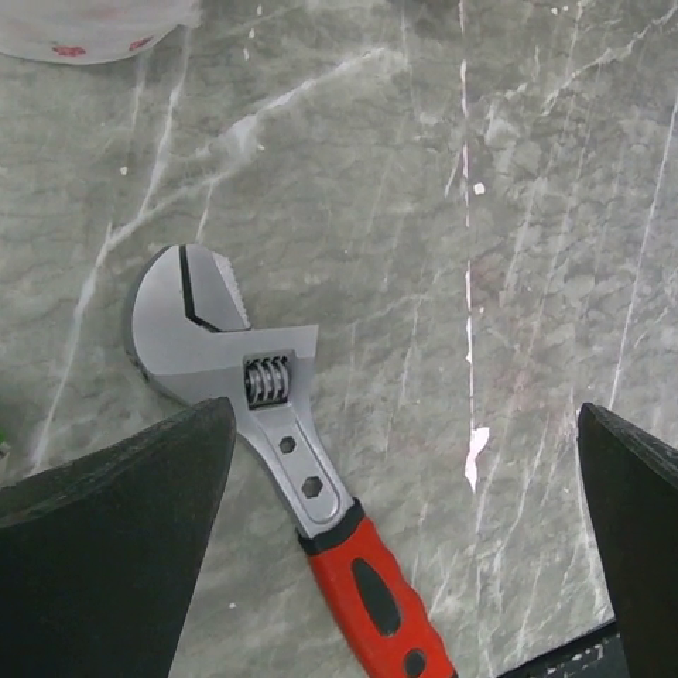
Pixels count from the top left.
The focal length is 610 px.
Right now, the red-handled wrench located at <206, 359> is 3.8 in from the gripper tips.
